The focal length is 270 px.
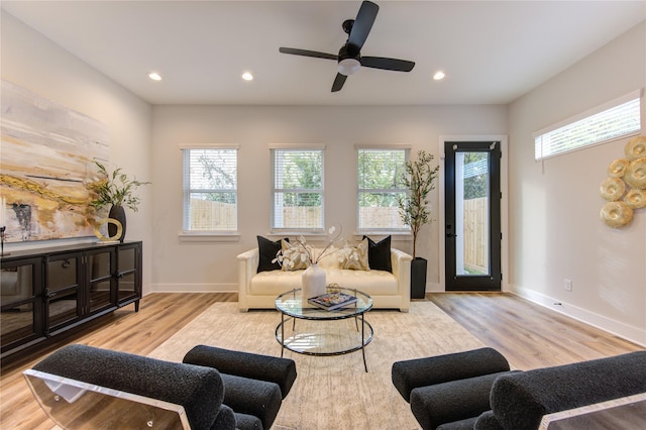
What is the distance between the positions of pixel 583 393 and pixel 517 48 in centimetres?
341

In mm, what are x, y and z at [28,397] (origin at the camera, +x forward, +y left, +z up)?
(1804, 1990, -1232)

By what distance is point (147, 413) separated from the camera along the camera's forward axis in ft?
2.25

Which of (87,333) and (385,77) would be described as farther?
(385,77)

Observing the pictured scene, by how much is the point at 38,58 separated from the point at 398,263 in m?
4.37

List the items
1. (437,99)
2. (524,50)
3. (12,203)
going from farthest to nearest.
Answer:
1. (437,99)
2. (524,50)
3. (12,203)

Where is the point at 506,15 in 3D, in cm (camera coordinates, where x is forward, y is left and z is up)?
(236, -162, 176)

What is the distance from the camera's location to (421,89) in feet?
12.2

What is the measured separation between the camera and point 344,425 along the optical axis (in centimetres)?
155

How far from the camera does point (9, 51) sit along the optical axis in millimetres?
2375

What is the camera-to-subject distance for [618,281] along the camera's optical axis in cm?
272

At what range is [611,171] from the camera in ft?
8.95

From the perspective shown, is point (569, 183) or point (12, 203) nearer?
point (12, 203)

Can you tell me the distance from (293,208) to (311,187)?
1.49ft

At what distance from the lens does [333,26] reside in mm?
2490

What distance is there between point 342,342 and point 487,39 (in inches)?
129

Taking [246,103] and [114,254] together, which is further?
[246,103]

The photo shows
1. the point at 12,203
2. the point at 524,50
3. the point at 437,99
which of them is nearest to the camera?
the point at 12,203

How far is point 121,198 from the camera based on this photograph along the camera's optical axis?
11.0 ft

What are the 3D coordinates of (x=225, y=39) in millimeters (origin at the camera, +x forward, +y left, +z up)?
(2691, 983, 1767)

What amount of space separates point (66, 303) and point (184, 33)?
2.76 metres

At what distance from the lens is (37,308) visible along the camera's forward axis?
2.20m

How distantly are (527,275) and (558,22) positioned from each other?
312cm
